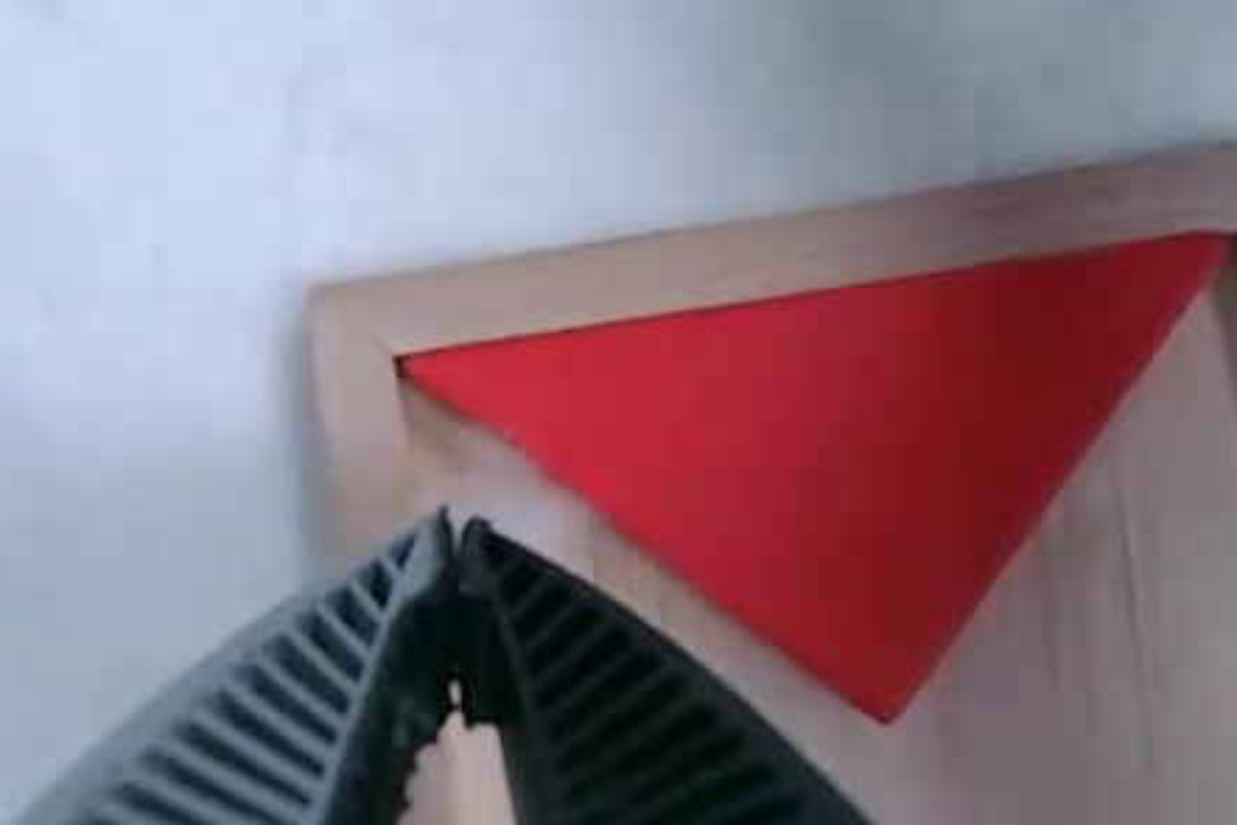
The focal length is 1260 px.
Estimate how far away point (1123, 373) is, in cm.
14.5
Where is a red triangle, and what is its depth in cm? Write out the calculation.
Position in the image: (840, 443)
Opposite edges: (812, 292), (878, 721)
Size in the image = √((878 - 812)² + (721 - 292)²) = 434 px
Actual size ≈ 4.9 cm
Distance = focal length · actual size / size in the image = 1260 · 4.9 / 434 = 14.2 cm
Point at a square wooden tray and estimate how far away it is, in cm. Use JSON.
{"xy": [729, 247], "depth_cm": 14.9}
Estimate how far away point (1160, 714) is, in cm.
14.7
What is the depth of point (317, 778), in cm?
9.0
